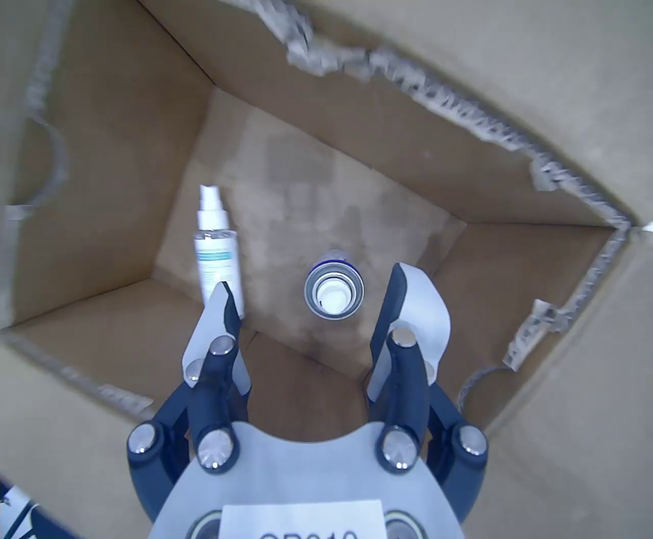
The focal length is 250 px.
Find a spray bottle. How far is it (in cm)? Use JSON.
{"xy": [216, 244], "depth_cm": 24.1}
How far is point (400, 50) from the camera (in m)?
0.092
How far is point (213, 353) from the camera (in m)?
0.083
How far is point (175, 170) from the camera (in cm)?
24.0
